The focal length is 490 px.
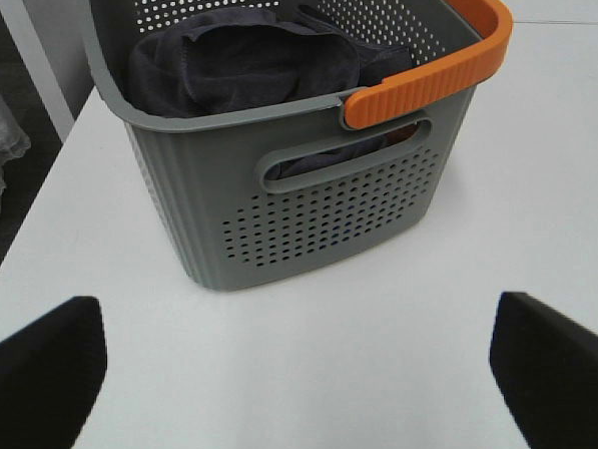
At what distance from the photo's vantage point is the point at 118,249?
43.7 centimetres

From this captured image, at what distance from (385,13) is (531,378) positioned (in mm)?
418

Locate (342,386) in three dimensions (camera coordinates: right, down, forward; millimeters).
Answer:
(31, 116, 364)

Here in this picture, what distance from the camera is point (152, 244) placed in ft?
1.447

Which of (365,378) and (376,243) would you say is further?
(376,243)

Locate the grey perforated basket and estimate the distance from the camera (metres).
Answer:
(311, 211), 0.350 metres

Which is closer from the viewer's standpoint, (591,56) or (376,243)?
(376,243)

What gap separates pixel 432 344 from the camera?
38.4cm

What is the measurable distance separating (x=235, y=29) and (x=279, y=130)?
7.11 inches

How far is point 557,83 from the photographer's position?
0.587 m

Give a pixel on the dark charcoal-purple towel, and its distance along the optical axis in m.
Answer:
(242,63), 0.436 m

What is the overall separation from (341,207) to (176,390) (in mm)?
176

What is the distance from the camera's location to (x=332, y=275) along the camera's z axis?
0.421 metres

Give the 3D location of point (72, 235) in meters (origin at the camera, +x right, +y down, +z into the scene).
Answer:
(-0.203, 0.009, 0.448)

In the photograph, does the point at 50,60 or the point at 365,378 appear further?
the point at 50,60

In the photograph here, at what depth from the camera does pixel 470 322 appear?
1.298 feet

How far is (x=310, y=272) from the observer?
0.423m

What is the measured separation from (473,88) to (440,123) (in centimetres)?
3.2

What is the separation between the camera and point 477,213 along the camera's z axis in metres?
0.463
